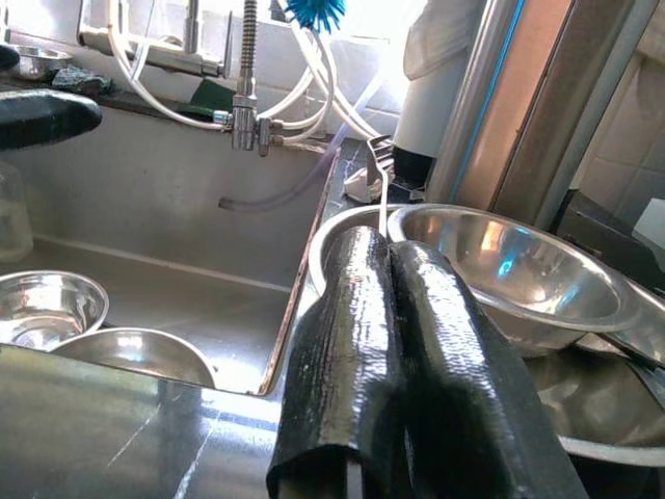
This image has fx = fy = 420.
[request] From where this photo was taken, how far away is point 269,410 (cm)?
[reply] 14.9 centimeters
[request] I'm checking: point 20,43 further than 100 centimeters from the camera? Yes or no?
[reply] no
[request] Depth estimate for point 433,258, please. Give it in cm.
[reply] 8.0 centimeters
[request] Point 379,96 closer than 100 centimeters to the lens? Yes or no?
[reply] yes
